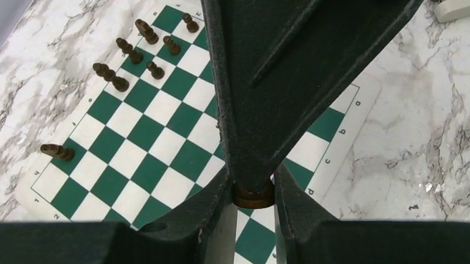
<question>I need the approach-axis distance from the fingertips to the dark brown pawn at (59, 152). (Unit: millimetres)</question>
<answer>About 135 mm.</answer>
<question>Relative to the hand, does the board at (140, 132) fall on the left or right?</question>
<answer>Left.</answer>
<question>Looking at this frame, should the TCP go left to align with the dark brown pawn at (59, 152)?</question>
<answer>Yes.</answer>
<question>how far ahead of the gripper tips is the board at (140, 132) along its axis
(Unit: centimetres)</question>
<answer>About 16.1 cm.</answer>
